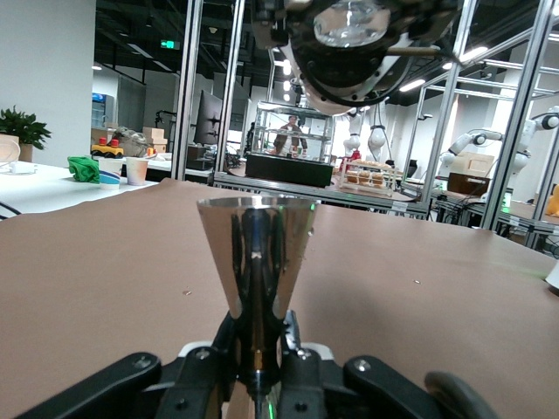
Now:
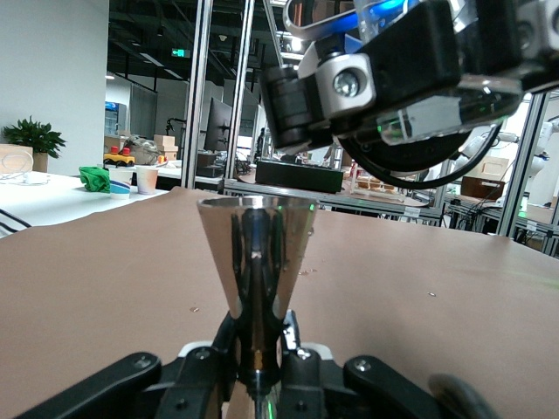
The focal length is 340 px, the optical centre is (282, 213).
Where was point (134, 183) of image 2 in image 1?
[123, 174]
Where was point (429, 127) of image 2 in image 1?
moved
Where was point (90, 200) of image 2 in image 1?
[79, 190]
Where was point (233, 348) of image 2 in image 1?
on the gripper
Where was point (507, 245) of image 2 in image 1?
[489, 238]
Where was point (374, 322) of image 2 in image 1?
[360, 306]
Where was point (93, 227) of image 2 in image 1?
[84, 215]
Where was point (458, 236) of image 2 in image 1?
[444, 229]
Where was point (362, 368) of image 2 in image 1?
on the gripper
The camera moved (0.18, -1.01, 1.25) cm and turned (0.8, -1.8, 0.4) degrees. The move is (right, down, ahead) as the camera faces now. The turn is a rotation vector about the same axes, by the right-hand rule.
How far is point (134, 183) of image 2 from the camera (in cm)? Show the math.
In image 1: (123, 174)
Lens distortion: small
With the camera's turn undone = (123, 174) rotated by (-0.8, 1.8, -0.4) degrees = (136, 180)
Disparity in y = 180 - 183 = -3 px, too small to triangulate
Depth by eye ≈ 112.3 cm
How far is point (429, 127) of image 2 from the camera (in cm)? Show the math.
In image 1: it moved, so can't triangulate
Depth by eye ≈ 16.5 cm
